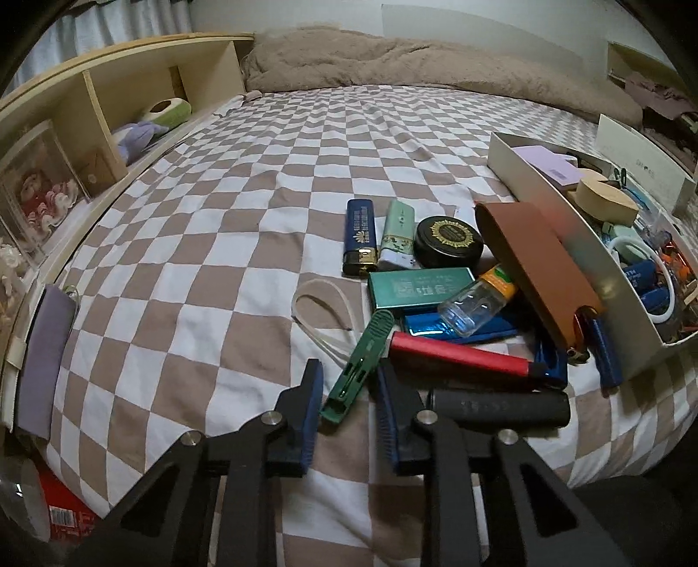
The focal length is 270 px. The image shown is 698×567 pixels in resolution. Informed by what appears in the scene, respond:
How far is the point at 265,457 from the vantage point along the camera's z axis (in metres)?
0.062

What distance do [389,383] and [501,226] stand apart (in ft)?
0.385

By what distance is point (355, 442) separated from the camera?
0.103 meters

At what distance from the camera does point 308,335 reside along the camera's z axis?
13.8cm

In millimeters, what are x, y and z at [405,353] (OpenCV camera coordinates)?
(26, 24, 114)

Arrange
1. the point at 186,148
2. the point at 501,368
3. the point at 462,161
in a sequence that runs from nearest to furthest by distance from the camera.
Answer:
the point at 501,368 < the point at 462,161 < the point at 186,148

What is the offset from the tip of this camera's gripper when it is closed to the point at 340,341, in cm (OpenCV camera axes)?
(-0.3, -1.3, 0.5)

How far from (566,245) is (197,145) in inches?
23.31

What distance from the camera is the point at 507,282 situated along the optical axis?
0.445 feet

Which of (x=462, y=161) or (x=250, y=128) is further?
(x=250, y=128)

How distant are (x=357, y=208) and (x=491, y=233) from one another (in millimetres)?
104

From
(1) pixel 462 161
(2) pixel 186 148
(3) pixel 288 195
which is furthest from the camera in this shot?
(2) pixel 186 148

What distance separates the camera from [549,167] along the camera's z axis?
0.199m

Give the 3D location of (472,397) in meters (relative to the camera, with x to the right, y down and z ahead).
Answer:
(0.055, 0.043, 0.102)

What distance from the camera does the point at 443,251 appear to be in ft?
0.520

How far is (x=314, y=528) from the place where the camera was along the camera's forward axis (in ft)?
0.267

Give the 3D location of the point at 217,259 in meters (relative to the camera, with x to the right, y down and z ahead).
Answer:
(-0.096, -0.030, 0.182)

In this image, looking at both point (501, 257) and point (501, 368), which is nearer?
point (501, 368)

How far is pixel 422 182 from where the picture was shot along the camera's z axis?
0.253m

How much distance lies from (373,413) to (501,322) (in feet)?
0.280

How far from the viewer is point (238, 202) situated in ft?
0.768

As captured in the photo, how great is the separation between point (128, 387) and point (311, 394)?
0.126m

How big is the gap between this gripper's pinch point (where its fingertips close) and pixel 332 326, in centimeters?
2.4

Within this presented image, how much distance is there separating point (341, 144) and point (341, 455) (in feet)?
1.254

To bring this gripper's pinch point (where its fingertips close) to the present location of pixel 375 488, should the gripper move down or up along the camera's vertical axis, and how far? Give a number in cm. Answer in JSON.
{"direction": "down", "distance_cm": 4.3}

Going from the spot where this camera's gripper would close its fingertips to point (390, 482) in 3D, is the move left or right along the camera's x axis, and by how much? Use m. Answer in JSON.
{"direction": "right", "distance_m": 0.019}
